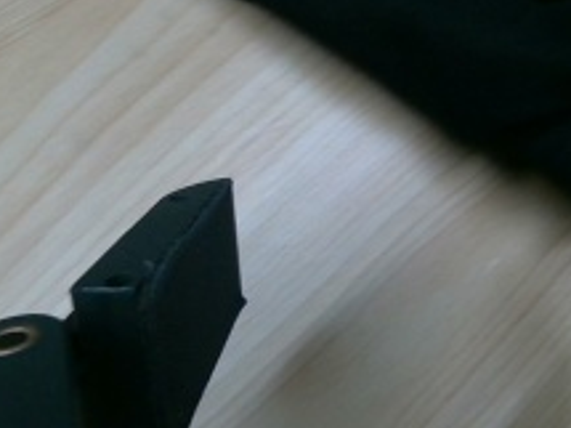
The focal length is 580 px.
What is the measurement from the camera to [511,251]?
0.120 m

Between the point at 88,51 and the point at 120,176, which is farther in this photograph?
the point at 88,51

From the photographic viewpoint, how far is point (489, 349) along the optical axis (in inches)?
4.42

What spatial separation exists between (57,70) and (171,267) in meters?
0.111

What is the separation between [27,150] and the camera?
6.21 inches

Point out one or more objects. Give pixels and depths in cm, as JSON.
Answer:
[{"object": "cloth", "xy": [559, 57], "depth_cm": 13.7}]

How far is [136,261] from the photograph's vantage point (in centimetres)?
7.8

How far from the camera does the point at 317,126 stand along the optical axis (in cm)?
14.3

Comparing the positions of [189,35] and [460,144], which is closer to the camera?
[460,144]

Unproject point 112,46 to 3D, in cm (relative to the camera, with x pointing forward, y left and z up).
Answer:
(16.8, 4.6, 4.6)

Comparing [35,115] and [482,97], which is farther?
[35,115]

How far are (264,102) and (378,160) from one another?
0.034 meters

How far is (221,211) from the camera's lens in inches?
3.80

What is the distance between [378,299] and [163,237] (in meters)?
0.055

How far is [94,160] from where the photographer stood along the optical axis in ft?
0.499

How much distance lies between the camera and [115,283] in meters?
0.074

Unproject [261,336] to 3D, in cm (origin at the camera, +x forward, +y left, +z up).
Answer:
(12.4, 0.5, -2.6)

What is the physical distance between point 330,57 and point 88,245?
0.075m
